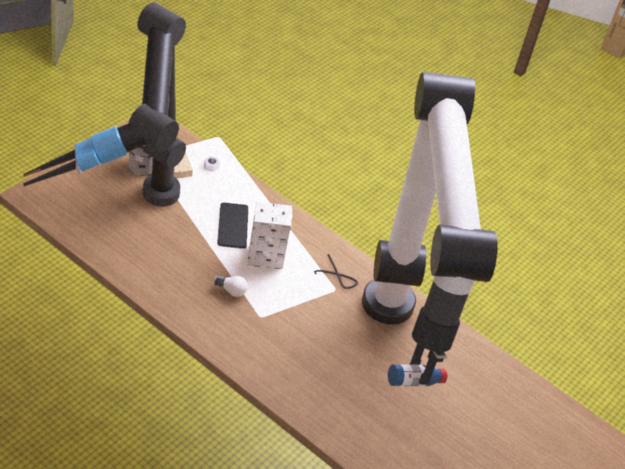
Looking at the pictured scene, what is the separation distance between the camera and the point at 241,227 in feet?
9.722

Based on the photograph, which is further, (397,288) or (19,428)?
(19,428)

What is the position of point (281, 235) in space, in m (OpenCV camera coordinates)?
(-0.074, 0.003, 2.807)

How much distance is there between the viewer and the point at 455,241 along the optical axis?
218.1 cm

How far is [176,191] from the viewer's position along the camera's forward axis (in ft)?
9.776

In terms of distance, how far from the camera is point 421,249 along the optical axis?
107.33 inches

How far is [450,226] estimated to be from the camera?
2216 millimetres

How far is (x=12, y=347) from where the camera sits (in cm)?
349.7

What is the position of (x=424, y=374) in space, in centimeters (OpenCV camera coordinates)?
(22.3, 27.9, 231.5)

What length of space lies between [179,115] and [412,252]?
188.6cm

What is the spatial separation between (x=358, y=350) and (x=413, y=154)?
513 millimetres

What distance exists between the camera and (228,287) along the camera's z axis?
278.2 centimetres

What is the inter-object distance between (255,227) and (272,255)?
0.349 ft

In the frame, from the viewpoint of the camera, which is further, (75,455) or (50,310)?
(50,310)

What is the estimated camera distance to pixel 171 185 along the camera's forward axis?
2974 mm

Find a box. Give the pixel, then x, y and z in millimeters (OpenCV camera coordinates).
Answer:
[269, 235], at (-103, 3, 2808)

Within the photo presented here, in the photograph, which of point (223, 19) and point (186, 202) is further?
point (223, 19)

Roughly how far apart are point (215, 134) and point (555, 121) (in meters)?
1.379
